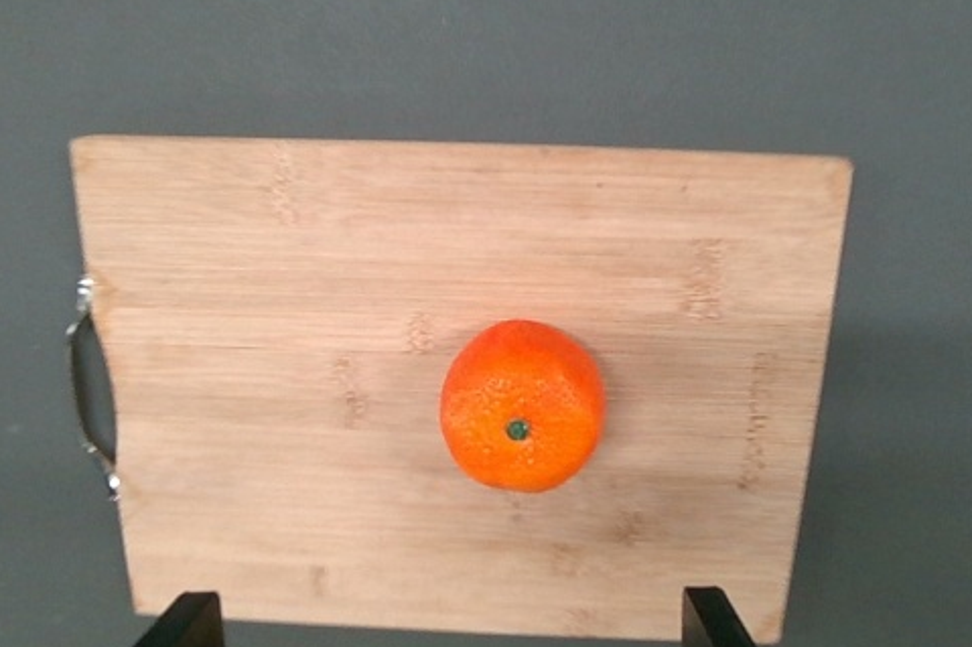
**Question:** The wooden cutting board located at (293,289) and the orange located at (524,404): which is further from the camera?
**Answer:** The wooden cutting board

